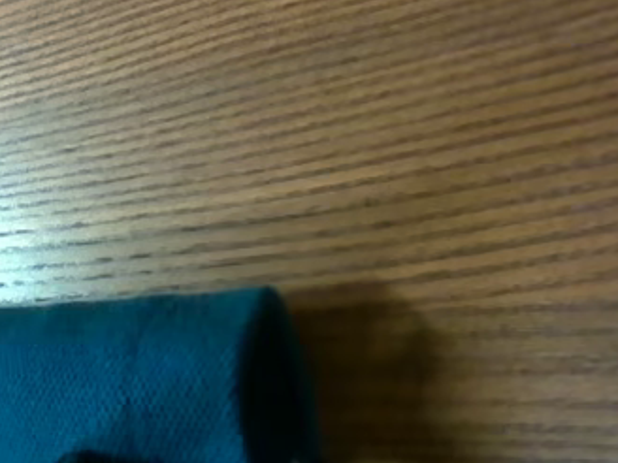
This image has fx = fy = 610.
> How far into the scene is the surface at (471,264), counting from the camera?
Approx. 109 mm
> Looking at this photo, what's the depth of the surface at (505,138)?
Approx. 111 mm
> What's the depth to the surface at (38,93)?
Approx. 128 mm
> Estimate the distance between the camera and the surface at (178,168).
Approx. 121 mm
